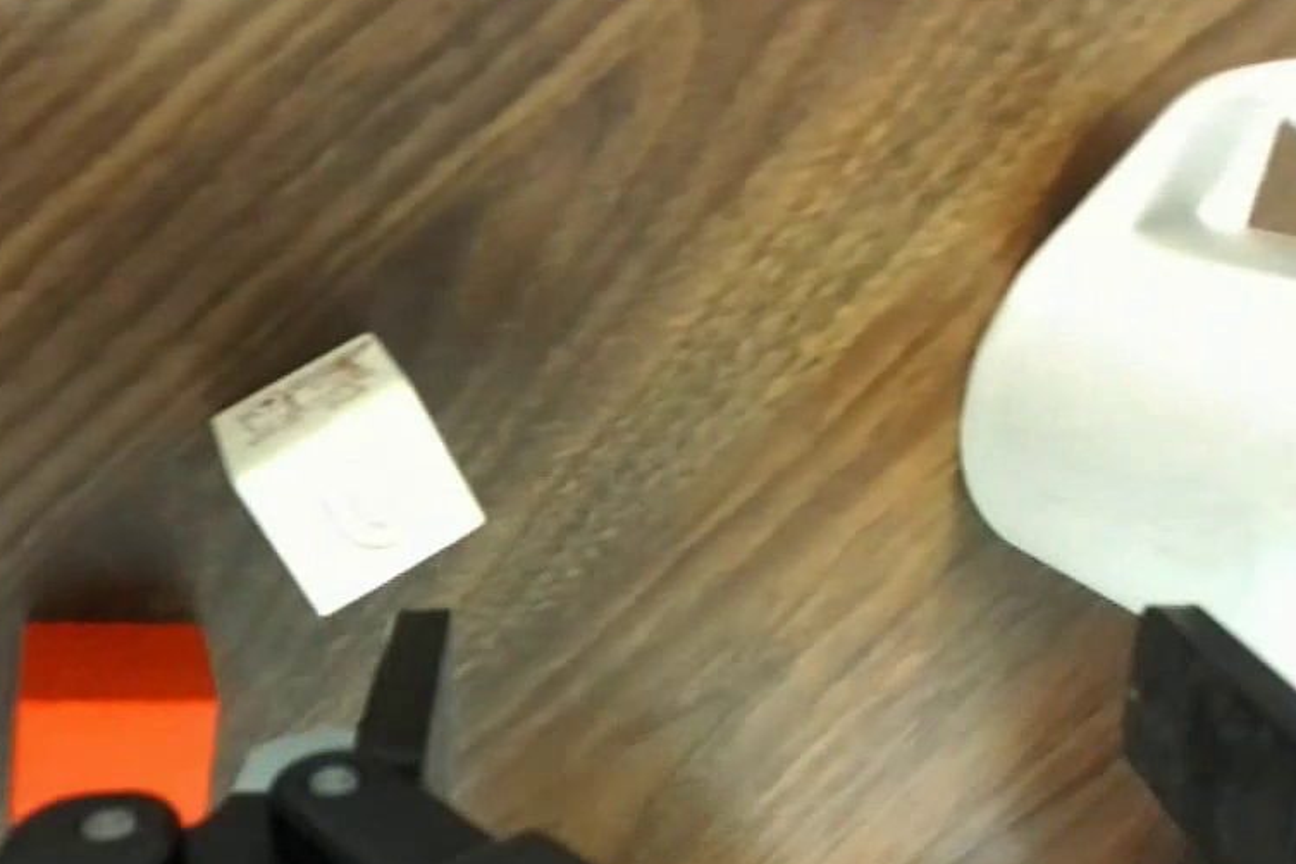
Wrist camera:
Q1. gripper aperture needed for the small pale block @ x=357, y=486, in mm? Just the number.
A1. 31

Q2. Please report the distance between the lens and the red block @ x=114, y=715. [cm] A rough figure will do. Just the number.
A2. 19

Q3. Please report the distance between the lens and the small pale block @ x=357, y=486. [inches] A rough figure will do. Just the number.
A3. 8

